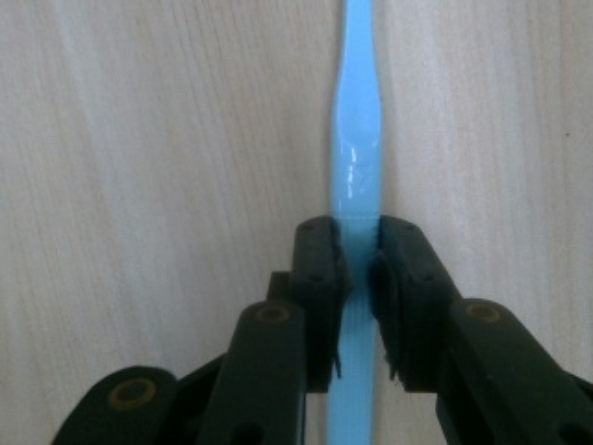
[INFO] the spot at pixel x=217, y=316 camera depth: 12.3cm.
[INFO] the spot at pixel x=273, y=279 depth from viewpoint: 8.8cm.
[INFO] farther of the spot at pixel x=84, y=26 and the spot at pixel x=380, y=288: The spot at pixel x=84, y=26.
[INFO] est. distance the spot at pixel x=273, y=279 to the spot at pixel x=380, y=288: 2.4cm.
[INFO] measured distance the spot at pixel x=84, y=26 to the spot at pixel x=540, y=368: 12.7cm.
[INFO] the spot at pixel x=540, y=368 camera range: 5.3cm.
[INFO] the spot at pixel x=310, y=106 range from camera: 10.9cm.
